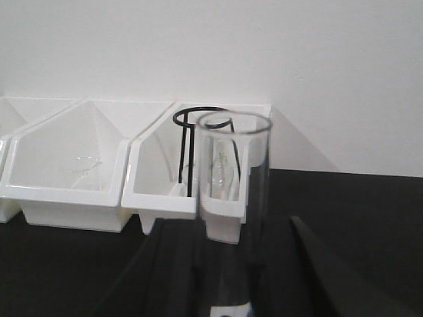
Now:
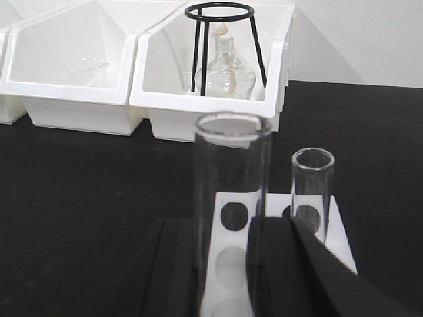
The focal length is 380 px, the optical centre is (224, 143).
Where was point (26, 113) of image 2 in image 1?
[21, 211]
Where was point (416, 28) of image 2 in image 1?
[381, 123]
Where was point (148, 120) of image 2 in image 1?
[137, 215]
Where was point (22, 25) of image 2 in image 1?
[23, 132]
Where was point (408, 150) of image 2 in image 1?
[382, 241]
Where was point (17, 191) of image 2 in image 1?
[10, 297]
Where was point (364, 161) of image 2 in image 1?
[341, 254]
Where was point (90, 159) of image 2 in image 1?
[81, 260]
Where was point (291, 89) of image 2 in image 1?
[273, 178]
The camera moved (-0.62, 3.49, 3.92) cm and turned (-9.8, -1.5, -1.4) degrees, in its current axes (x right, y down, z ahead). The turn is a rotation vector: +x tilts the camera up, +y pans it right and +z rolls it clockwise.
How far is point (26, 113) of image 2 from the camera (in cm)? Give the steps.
Same point in image 1: (21, 211)
Lens distortion: small
With the camera's turn undone = (21, 211) rotated by (9.8, 1.5, 1.4) degrees = (36, 140)
Shift in y = 140 - 113 = 27 px
Pixels from centre = 140 - 143 = -3 px
Depth = (focal length * move down - pixels from centre * move ahead) / shift = (380 * 3.49 - (-3) * 3.92) / 27 = (1326.2 - (-11.76)) / 27 = 1337.96 / 27 = 49.6 cm
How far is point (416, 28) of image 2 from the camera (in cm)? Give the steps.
Same point in image 1: (381, 123)
Lens distortion: small
With the camera's turn undone = (381, 123) rotated by (9.8, 1.5, 1.4) degrees = (398, 60)
Shift in y = 60 - 28 = 32 px
Pixels from centre = 60 - 143 = -83 px
Depth = (focal length * move down - pixels from centre * move ahead) / shift = (380 * 3.49 - (-83) * 3.92) / 32 = (1326.2 - (-325.36)) / 32 = 1651.56 / 32 = 51.6 cm
